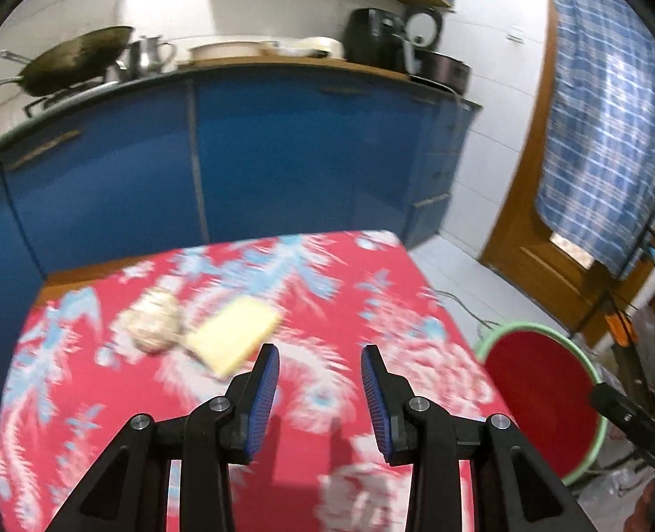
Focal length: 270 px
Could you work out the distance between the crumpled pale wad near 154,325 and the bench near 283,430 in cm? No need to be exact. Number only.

14

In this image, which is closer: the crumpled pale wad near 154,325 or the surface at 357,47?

crumpled pale wad near 154,325

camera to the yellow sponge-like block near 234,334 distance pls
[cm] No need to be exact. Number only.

23

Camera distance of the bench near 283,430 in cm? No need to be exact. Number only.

18

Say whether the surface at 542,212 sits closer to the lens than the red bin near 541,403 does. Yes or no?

No

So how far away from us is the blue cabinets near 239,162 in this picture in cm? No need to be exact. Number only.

53

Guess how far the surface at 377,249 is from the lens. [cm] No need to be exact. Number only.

38

